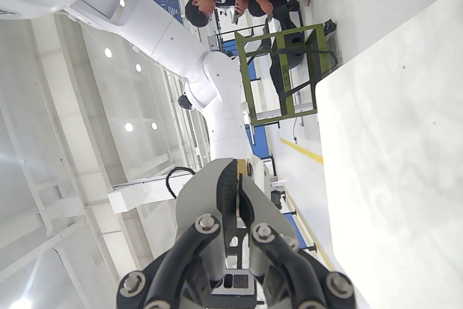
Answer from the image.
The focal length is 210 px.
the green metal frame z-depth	168.3 cm
